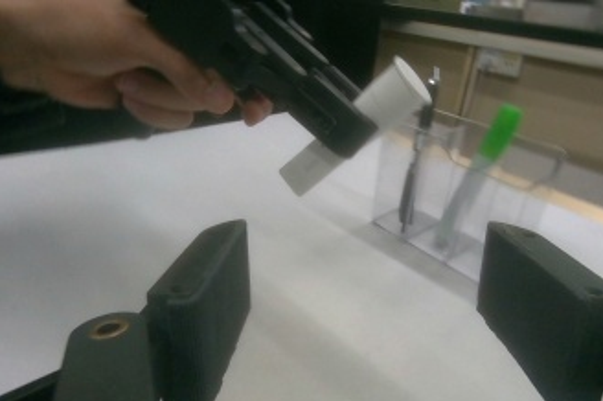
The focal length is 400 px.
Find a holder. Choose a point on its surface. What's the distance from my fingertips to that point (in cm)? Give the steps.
Where the fingertips would meet: pixel (359, 244), depth ~ 11.2 cm
Holder: pixel (421, 171), depth ~ 31.5 cm
Ahead = object depth - fingertip depth = 31.5 - 11.2 = 20.3 cm
Right of the fingertips ~ 6.5 cm
Down from the fingertips ~ -4.5 cm
Straight-line distance = sqrt(ahead**2 + right**2 + down**2) = sqrt(20.3**2 + 6.5**2 + (-4.5)**2) = 21.8 cm
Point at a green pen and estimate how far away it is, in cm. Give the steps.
Position in the image: (502, 127)
Opposite edges: (439, 247), (513, 107)
Size in the image = sqrt((513 - 439)**2 + (247 - 107)**2) = 158 px
Real size ~ 11.8 cm
Distance = focal length * real size / size in the image = 400 * 11.8 / 158 = 29.9 cm
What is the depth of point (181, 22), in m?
0.170
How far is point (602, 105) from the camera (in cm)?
142.0
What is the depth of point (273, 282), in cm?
29.3
